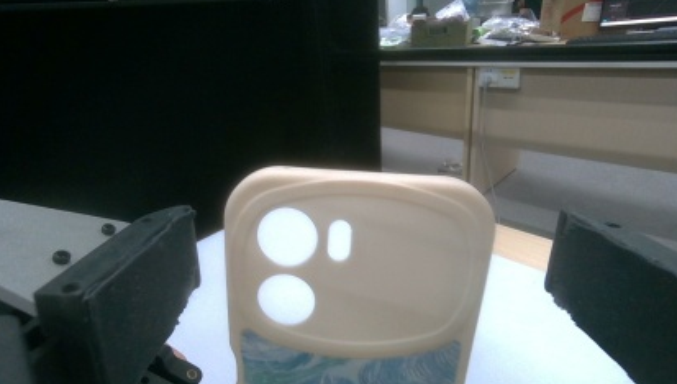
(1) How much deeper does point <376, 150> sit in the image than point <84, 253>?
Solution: Around 4.6 ft.
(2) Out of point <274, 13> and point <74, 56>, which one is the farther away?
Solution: Point <274, 13>.
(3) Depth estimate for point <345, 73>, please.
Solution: Around 4.7 ft.
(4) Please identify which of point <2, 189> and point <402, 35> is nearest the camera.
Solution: Point <2, 189>.
